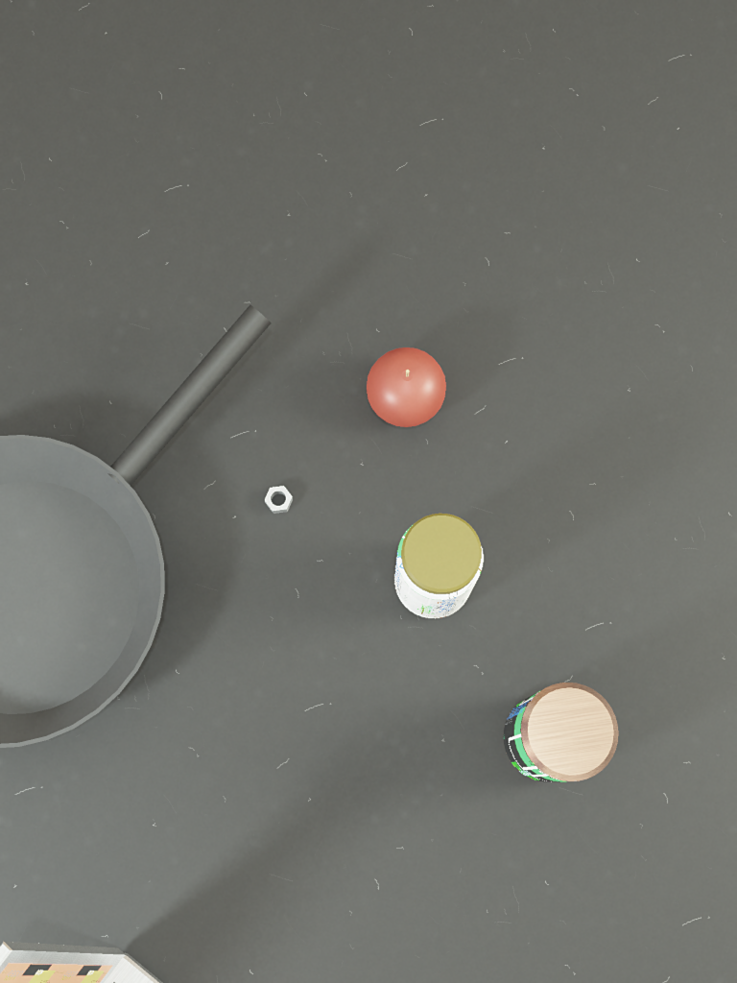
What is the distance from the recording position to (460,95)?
42.22 inches

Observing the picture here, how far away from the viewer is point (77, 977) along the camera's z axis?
2.754 ft

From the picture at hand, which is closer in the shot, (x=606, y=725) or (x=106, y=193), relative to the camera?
(x=606, y=725)

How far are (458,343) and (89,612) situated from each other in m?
0.372

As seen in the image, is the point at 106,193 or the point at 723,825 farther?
the point at 106,193

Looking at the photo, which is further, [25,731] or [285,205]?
[285,205]

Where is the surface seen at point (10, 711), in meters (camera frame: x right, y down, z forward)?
(-0.277, 0.170, 0.944)

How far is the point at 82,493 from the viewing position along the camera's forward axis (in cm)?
98.4

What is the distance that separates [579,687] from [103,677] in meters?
0.369

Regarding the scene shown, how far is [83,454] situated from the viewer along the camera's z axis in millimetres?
950

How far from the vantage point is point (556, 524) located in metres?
0.982

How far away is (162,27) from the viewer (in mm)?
1089

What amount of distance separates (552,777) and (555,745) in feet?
0.070

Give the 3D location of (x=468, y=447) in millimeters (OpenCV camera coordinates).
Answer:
(82, -36, 997)

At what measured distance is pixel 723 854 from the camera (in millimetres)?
922

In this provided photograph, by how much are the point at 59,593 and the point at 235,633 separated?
143 millimetres

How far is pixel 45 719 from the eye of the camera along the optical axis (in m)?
0.927

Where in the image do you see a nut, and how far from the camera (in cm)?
(276, 491), 98.2 cm
